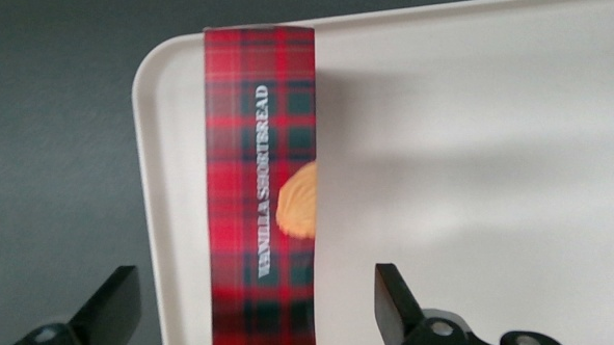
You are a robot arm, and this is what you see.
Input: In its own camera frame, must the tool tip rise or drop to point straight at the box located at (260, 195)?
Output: up
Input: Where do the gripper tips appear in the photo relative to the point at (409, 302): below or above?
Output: above
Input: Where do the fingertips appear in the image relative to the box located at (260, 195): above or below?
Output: below
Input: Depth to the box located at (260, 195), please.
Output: approximately 0.146 m
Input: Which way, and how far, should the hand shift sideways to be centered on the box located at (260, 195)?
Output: 0.003 m right
